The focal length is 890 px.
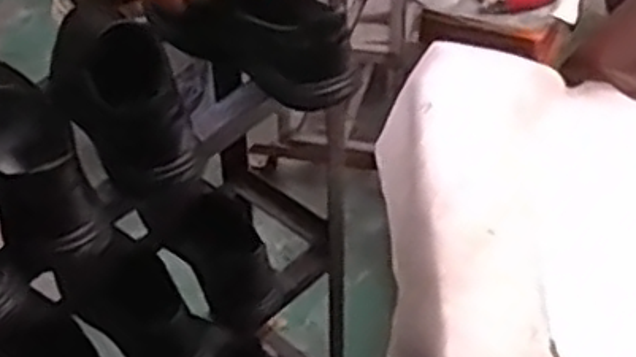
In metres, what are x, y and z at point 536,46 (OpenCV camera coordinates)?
(0.393, -0.238, 1.639)

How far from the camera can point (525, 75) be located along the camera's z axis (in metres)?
1.571

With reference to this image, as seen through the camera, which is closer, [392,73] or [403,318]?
[403,318]

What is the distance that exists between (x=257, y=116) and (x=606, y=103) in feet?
3.298

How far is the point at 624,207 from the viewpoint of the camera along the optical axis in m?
1.330

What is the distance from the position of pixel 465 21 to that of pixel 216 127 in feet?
3.052

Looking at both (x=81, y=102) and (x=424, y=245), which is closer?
(x=81, y=102)

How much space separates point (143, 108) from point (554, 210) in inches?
27.85

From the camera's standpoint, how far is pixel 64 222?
706 mm

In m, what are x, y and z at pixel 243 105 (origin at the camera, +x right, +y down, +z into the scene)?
(-0.073, -0.071, 0.865)

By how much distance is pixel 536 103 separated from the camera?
1560 mm

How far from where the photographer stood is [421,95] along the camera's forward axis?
57.12 inches

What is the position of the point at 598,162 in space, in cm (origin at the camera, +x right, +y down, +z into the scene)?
(44.0, -2.5, 144.1)

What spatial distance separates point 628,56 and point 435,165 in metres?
0.642

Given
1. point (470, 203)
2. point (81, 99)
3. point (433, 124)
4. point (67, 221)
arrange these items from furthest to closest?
point (433, 124), point (470, 203), point (81, 99), point (67, 221)

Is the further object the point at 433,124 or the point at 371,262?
the point at 371,262

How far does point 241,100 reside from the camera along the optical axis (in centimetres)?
86.6

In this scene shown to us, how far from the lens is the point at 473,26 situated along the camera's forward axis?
1661 millimetres

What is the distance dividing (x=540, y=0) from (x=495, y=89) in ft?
0.750

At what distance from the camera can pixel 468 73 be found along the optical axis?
4.942ft

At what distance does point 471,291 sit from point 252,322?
0.296 m

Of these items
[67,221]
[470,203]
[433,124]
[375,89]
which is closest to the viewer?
[67,221]

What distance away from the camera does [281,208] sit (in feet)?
3.925
